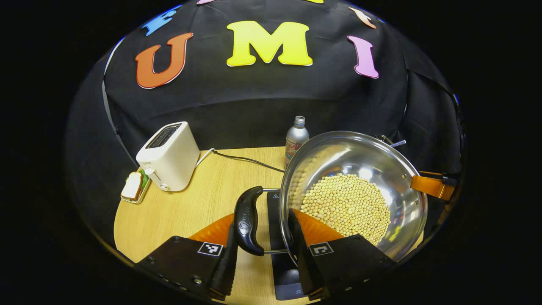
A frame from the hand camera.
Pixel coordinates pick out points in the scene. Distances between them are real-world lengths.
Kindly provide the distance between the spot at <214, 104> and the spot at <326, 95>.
43.8 centimeters

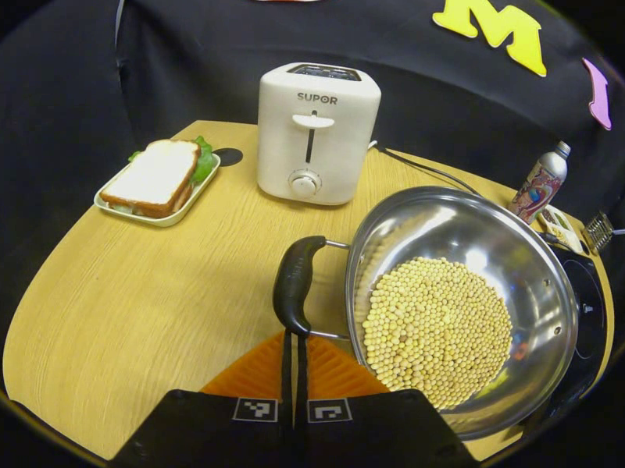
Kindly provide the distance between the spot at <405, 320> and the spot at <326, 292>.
7.2 centimeters

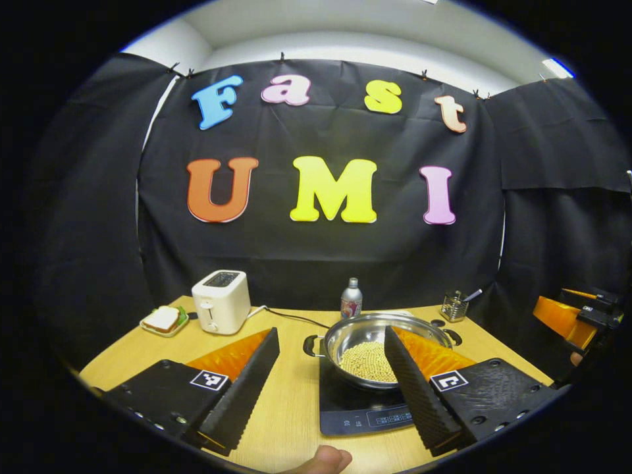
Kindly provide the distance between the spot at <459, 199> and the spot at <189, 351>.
111.1 centimeters

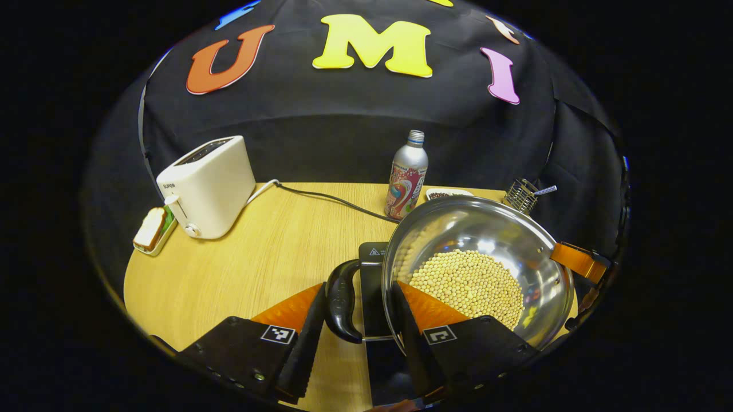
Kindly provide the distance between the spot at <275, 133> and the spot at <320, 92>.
17.5 centimeters

